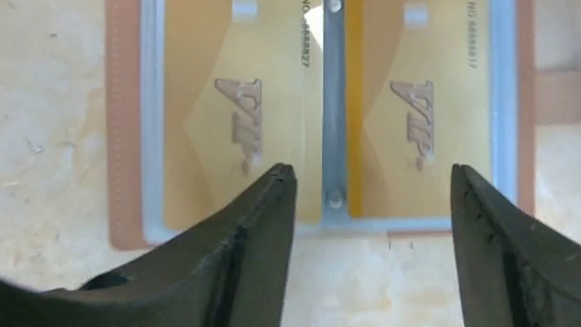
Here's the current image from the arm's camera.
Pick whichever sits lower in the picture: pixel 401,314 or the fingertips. Pixel 401,314
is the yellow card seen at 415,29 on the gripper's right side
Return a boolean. True
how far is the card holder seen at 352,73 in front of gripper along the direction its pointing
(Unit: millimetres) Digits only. 55
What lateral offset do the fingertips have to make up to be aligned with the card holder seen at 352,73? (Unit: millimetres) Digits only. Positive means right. -7
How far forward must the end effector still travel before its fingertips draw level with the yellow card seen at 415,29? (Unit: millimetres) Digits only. 69
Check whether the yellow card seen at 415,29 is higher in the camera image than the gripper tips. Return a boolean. True
